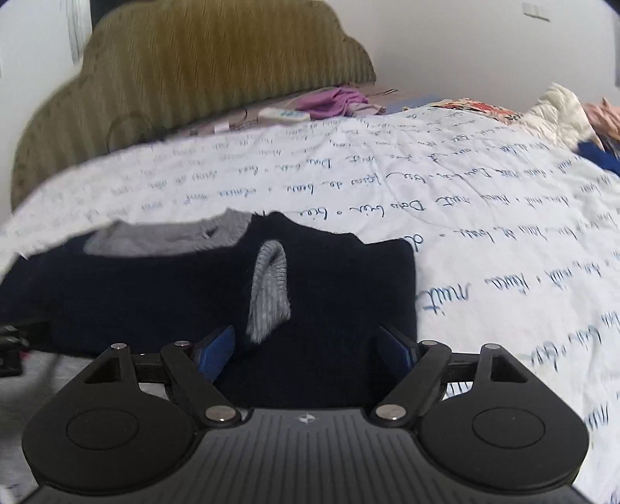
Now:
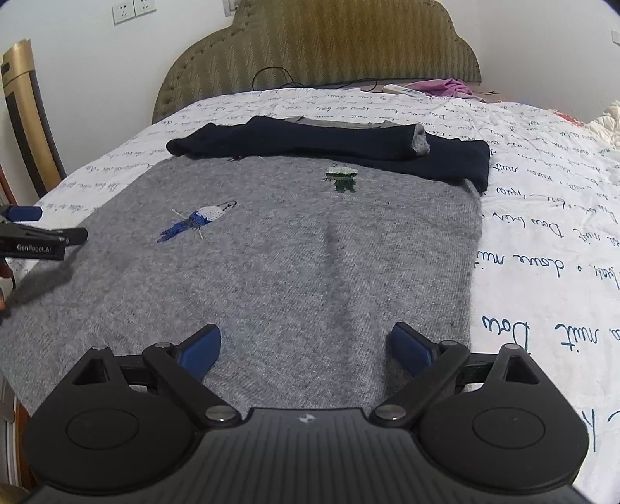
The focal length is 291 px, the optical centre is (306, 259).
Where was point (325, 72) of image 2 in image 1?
[192, 106]
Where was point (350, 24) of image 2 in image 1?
[218, 42]
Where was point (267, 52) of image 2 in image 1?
[122, 97]
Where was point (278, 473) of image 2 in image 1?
on the gripper
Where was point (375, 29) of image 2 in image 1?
[249, 43]
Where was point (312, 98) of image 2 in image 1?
[153, 162]
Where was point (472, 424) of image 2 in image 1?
on the gripper
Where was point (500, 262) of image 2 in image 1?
out of view
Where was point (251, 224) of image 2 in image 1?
out of view
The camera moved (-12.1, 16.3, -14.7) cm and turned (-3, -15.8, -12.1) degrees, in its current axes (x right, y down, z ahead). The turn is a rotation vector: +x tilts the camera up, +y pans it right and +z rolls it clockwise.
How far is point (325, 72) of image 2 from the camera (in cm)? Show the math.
Same point in image 1: (192, 106)
Lens distortion: too large to triangulate
Depth ~ 112.3 cm
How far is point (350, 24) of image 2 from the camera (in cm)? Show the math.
Same point in image 1: (218, 42)
Lens distortion: too large to triangulate
Depth ~ 101.6 cm
